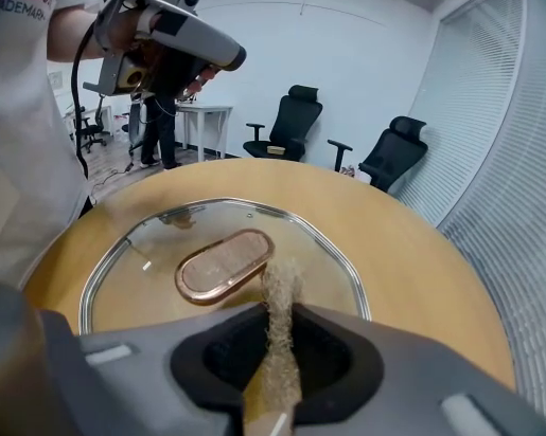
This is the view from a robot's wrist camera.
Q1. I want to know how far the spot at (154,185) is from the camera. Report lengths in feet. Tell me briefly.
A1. 0.9 feet, roughly.

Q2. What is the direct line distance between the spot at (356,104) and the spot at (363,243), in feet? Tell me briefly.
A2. About 6.0 feet.

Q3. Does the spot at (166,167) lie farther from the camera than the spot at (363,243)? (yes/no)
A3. yes

